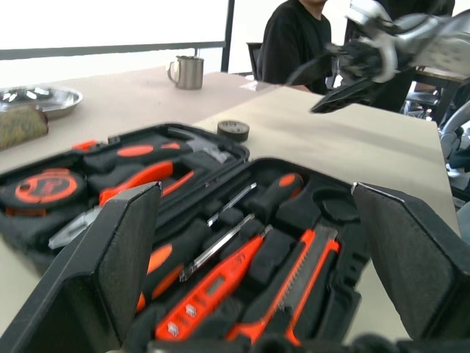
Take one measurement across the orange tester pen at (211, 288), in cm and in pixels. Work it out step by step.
Actual size ≈ 1.7 cm
Opposite edges: (202, 280), (222, 299)
Apparent size = √((222 − 202)² + (299 − 280)²) = 28 px
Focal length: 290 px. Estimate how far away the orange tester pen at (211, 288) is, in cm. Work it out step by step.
Distance from the camera = focal length × actual size / apparent size = 290 × 1.7 / 28 = 17.6 cm
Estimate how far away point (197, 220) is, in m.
0.23
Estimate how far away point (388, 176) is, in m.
0.39
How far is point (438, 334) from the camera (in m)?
0.06
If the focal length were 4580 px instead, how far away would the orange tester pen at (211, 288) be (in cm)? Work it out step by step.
Distance from the camera = focal length × actual size / apparent size = 4580 × 1.7 / 28 = 278.1 cm
